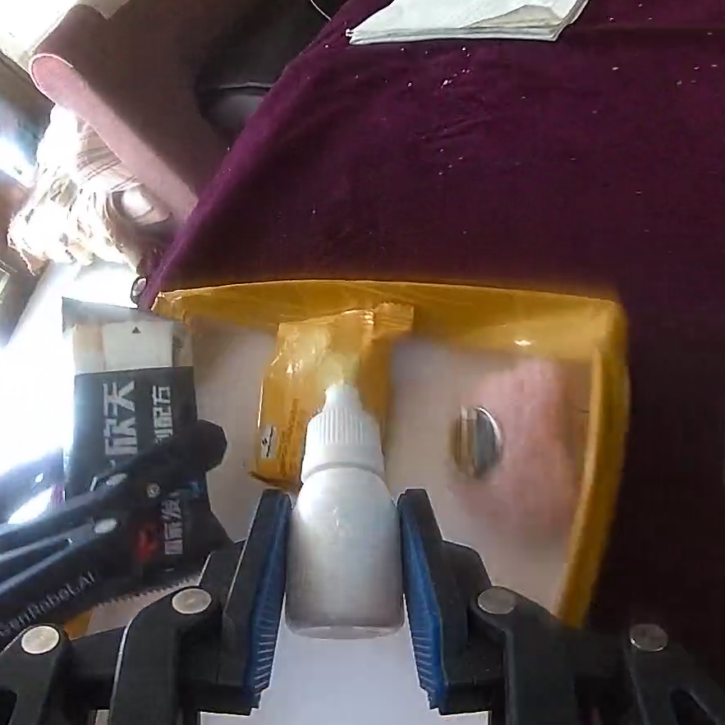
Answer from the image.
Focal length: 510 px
Q: What gripper opening do I need for the white bottle?
A: The width of the white bottle is 2.3 cm.
Q: How far off is the white bottle from whoever took this picture?
A: From the viewpoint of this photo, the white bottle is 9.9 cm away.
Q: Find the depth of the maroon cloth at x=637, y=176.
A: The image puts the maroon cloth at x=637, y=176 at a depth of 19.2 cm.
